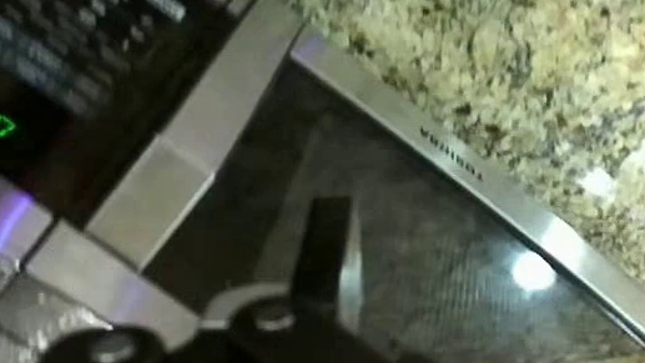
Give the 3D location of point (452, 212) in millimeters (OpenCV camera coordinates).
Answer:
(73, 17, 509)

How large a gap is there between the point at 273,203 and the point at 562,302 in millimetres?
196

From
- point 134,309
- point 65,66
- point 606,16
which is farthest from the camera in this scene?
point 606,16

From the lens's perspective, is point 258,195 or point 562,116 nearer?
point 258,195

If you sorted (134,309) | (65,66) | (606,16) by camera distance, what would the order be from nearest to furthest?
(134,309) < (65,66) < (606,16)

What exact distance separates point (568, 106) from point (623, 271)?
0.373 feet

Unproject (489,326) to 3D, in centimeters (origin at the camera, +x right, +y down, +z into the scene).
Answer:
(9.2, 8.0, 49.9)

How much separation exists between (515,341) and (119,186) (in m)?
0.267

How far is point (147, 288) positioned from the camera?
326mm

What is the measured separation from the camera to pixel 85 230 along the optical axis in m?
0.329

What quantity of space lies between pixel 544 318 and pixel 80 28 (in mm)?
293

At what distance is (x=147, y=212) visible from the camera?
1.070 ft

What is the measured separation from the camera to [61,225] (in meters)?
0.325

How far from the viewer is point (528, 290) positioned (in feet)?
1.696

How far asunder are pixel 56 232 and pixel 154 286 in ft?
0.121

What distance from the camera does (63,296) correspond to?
31.3 cm

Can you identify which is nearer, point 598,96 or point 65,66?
point 65,66

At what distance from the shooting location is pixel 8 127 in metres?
0.347

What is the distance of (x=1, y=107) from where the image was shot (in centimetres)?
35.1

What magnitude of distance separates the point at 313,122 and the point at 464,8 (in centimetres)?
12.4

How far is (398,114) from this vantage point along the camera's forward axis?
1.719ft

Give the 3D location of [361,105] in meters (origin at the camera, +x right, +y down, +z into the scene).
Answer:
(0.022, -0.042, 0.506)
